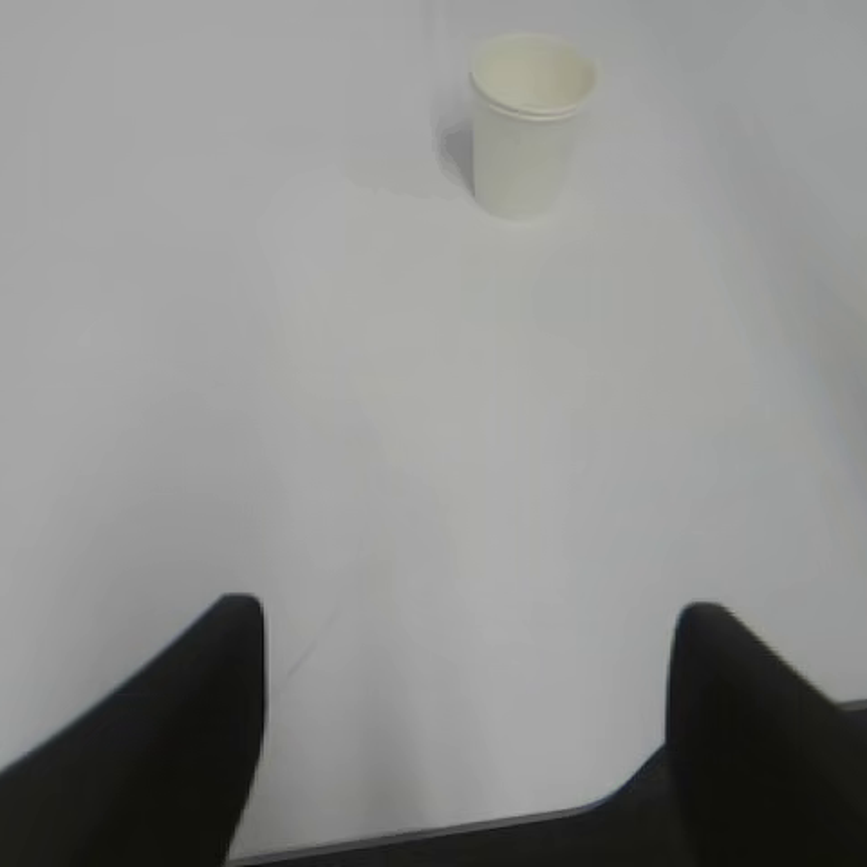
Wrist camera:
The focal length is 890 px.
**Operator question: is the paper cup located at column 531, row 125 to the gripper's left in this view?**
No.

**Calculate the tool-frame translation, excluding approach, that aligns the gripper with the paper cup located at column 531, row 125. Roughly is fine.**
Right by 0.03 m and up by 0.04 m.

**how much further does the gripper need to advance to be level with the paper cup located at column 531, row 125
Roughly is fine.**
0.40 m.

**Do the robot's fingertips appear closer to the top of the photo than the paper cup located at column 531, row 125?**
No.

